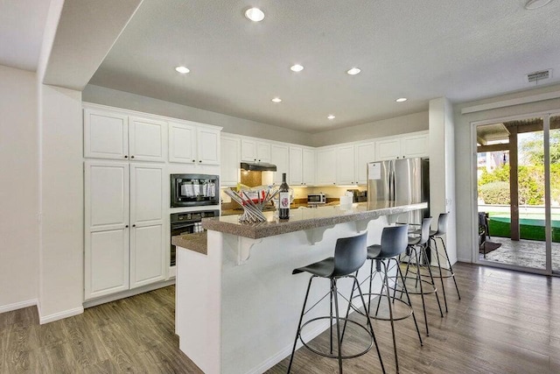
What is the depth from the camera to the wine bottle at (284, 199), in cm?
181.5
